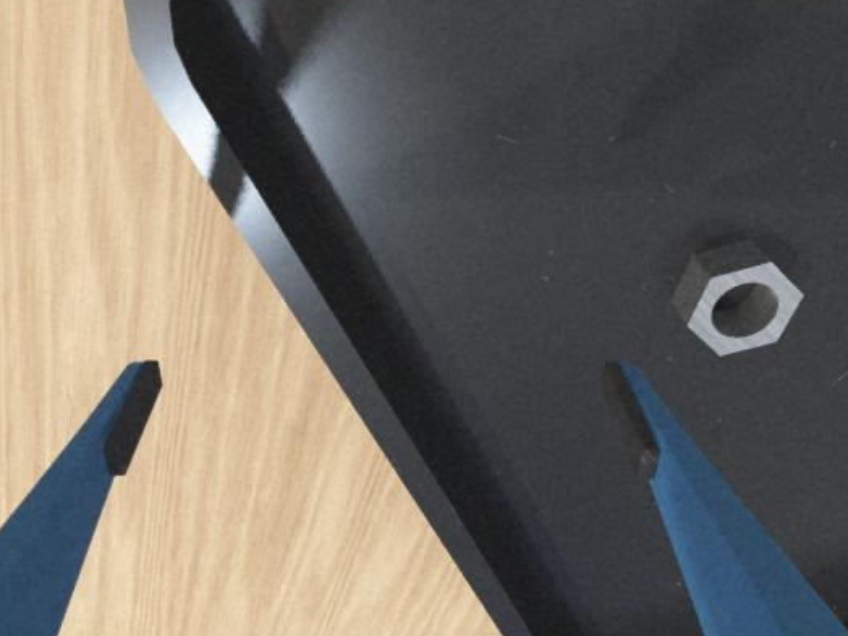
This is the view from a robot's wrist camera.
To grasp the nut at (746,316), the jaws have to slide right.
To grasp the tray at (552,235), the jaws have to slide right.
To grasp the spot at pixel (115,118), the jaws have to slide left.
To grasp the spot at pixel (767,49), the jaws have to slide right.
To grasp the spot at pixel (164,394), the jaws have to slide left.
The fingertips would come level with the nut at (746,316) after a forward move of 4.7 cm.
